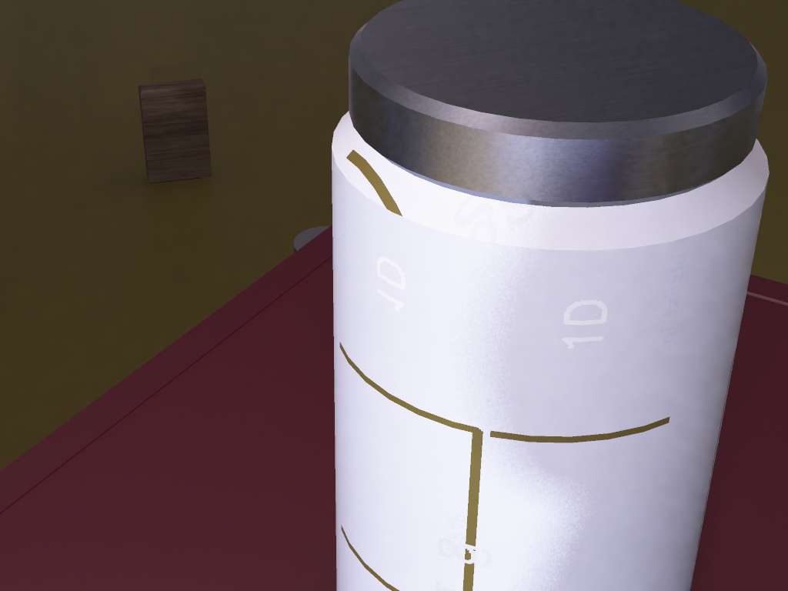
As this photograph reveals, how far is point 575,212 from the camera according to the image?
0.673ft

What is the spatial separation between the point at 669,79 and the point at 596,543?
8.7 cm

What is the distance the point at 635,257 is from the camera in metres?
0.206

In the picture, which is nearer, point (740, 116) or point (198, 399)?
point (740, 116)

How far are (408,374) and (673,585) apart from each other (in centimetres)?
7.9

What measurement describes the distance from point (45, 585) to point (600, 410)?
0.158 metres

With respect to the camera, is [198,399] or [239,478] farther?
[198,399]

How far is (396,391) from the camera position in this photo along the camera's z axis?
232mm

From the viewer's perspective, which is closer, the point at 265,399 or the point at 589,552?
the point at 589,552

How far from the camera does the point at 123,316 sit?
98.97 inches

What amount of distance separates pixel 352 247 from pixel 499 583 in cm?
7.1

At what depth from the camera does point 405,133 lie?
0.209 metres

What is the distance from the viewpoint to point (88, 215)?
2.871 metres

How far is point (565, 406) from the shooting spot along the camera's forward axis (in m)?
0.220

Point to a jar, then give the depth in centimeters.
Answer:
(538,290), 20.8 centimeters

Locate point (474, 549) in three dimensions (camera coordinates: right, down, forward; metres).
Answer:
(0.015, 0.048, 0.240)

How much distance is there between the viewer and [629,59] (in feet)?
0.724

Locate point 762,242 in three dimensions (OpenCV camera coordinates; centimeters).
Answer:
(81.9, -11.7, 281.2)
